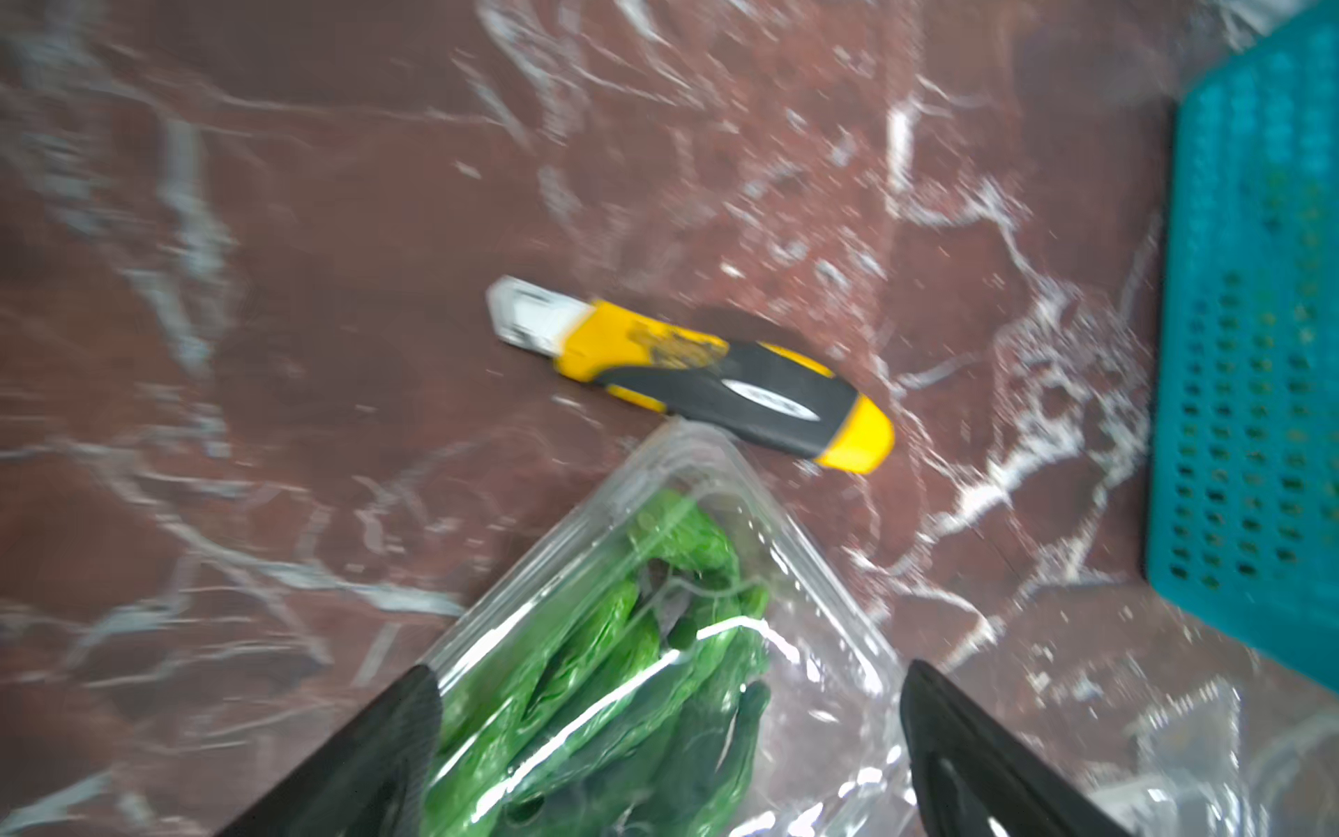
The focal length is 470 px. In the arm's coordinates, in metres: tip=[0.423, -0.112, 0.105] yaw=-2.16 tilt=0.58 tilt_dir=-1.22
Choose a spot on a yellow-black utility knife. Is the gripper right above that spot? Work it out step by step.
Yellow-black utility knife: pixel (750, 388)
Where the gripper would land: (586, 558)
Gap right in the image ≈ 0.056 m
Gap up in the image ≈ 0.059 m
Image right, in the arm's axes = (cos(yaw), sin(yaw)) = (cos(-2.16), sin(-2.16)) = (-0.556, -0.831)
Image up, in the arm's axes = (-sin(yaw), cos(yaw)) = (0.831, -0.556)
Move = gap right × image right + gap up × image up = 0.056 × (-0.556, -0.831) + 0.059 × (0.831, -0.556) = (0.018, -0.079) m
Target = tip + move = (0.423, -0.112) + (0.018, -0.079) = (0.441, -0.191) m
Length of the move = √(0.018² + (-0.079)²) = 0.081 m
Lined up (within 0.02 m)? 0.081 ≥ 0.02, so no
